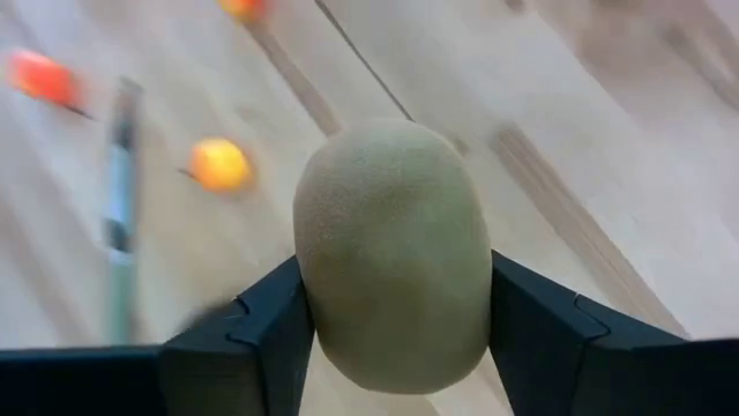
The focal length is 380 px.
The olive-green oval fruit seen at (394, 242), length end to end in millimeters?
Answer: Somewhere around 63 mm.
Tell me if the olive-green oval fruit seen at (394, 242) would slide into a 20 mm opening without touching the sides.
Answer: No.
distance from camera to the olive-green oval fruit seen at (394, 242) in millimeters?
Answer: 76 mm, roughly.
